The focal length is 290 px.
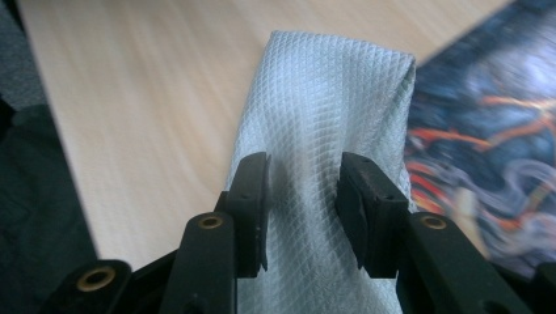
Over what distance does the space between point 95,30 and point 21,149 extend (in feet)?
0.423

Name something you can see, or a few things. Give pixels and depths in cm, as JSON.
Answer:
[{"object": "white waffle-weave cloth", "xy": [328, 98], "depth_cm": 9.8}]

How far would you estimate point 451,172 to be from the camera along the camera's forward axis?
4.65 inches

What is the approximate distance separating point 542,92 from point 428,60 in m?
0.052

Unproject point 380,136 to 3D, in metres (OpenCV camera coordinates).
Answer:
(0.035, -0.007, 0.096)

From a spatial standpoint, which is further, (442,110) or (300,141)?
(442,110)

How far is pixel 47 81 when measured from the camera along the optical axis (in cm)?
14.7

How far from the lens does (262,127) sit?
0.099m

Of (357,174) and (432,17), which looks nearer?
(357,174)

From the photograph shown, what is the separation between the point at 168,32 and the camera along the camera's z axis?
0.519ft

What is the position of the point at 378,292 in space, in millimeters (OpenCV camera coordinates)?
(30, 41, 85)

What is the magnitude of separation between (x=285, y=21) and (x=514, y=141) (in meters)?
0.126

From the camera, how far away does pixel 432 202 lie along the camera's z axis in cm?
11.4

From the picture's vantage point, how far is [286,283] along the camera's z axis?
3.38 inches

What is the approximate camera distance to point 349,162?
0.283 ft

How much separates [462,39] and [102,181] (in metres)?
0.187

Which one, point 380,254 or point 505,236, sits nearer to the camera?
point 380,254

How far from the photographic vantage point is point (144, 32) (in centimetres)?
15.8
